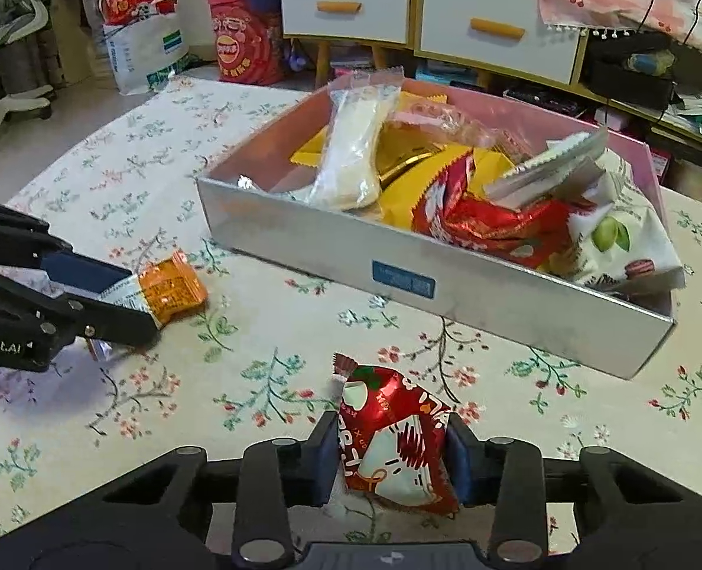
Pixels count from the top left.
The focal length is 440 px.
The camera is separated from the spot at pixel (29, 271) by 25.8 cm.
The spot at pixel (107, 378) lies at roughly 19.6 cm from the camera.
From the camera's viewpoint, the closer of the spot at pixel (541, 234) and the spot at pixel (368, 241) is the spot at pixel (541, 234).
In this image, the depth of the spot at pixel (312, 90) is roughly 120.7 cm.
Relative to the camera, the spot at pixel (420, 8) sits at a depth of 84.5 cm.
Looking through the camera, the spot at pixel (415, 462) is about 11.5 cm away.
